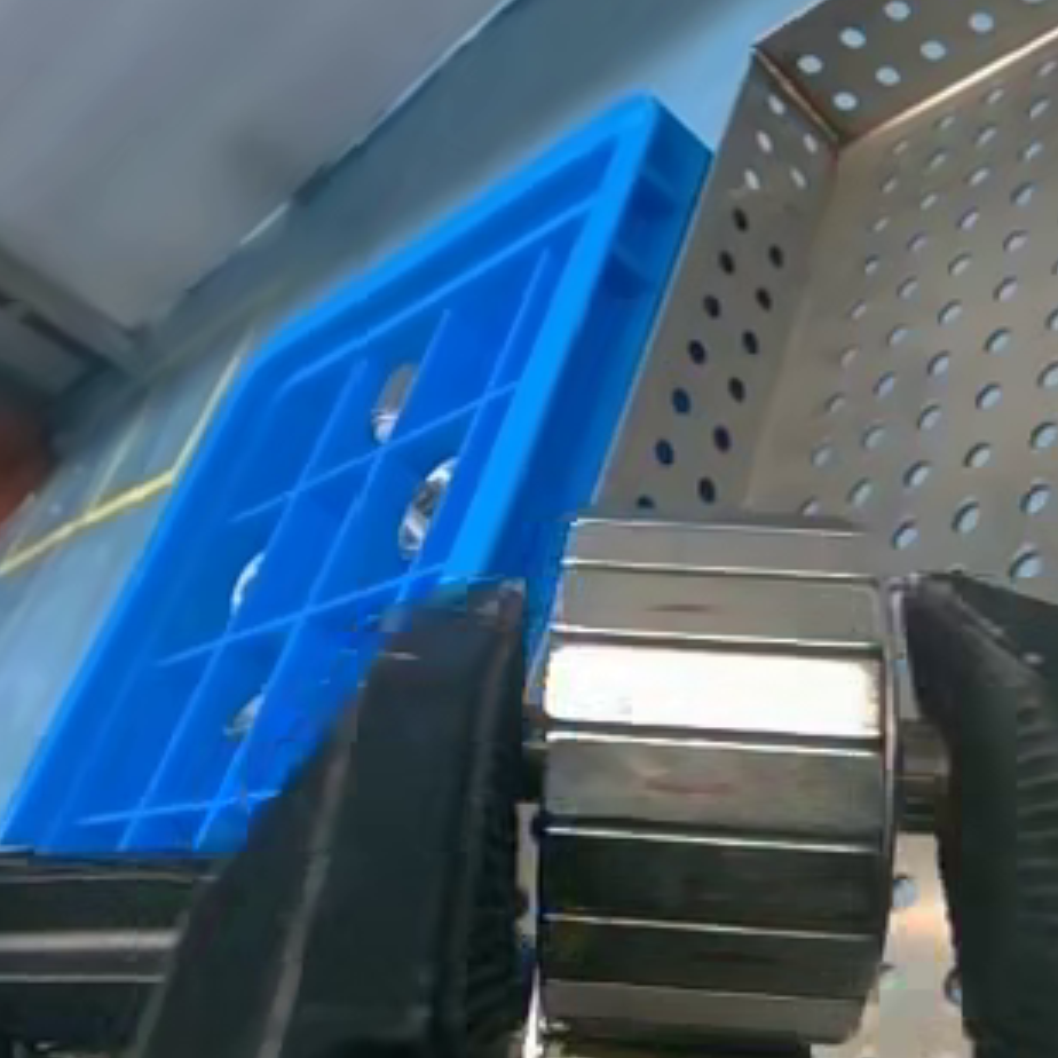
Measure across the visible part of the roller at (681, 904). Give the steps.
Physical size ≈ 2.2 cm
Edges: (541, 902), (888, 908)
Size in pixels = √((888 − 541)² + (908 − 902)²) = 347 px
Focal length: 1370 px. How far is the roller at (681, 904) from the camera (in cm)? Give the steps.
Distance from the camera = focal length × physical size / size in pixels = 1370 × 2.2 / 347 = 8.7 cm
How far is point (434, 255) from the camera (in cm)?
46.2
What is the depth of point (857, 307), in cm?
34.5
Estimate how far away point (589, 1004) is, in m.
0.095
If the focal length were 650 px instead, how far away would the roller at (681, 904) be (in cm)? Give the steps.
Distance from the camera = focal length × physical size / size in pixels = 650 × 2.2 / 347 = 4.1 cm
